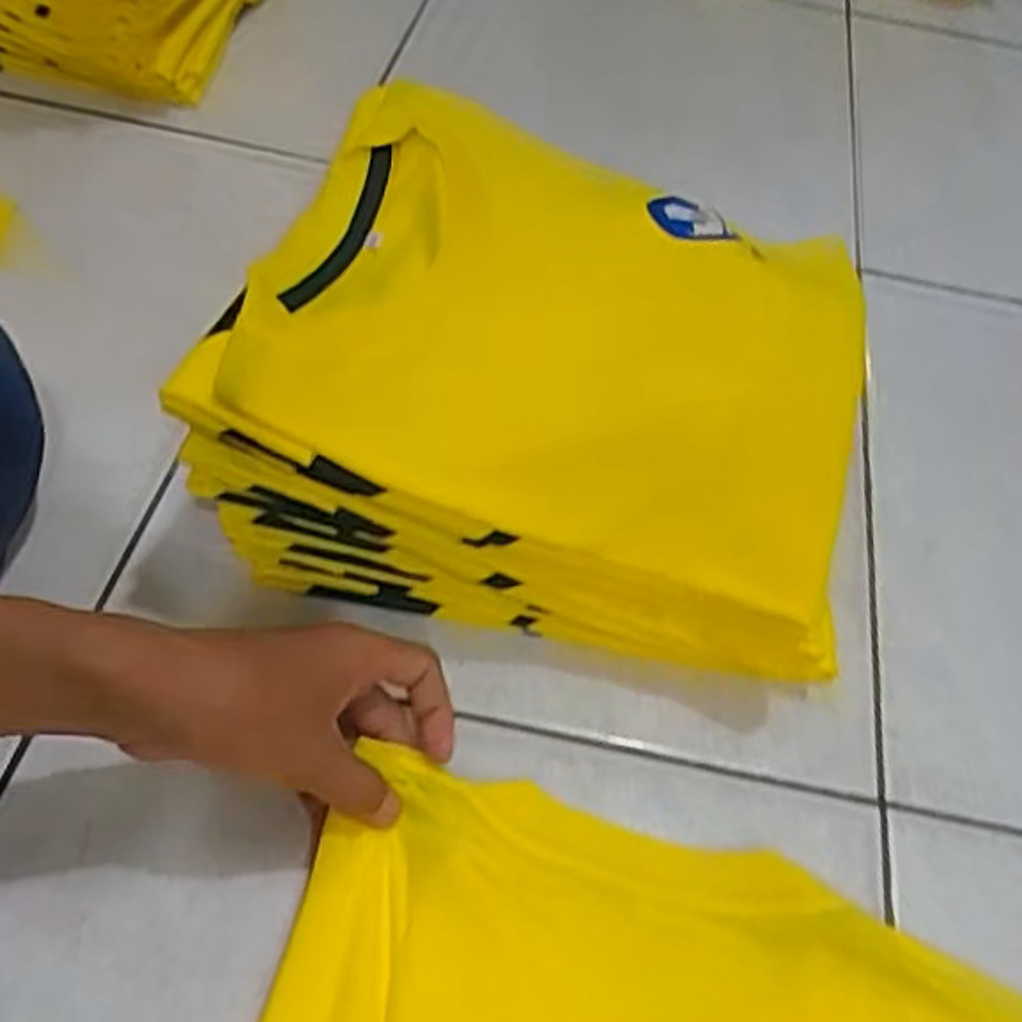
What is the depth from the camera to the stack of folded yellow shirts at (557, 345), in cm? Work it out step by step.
Edge pixels: (167, 380), (842, 509)
Real size parallel to the image plane: about 37.4 cm
Size in pixels = sqrt((842 - 167)^2 + (509 - 380)^2) = 687 px
Focal length: about 1010 px
Distance = focal length * real size / size in pixels = 1010 * 37.4 / 687 = 55.0 cm
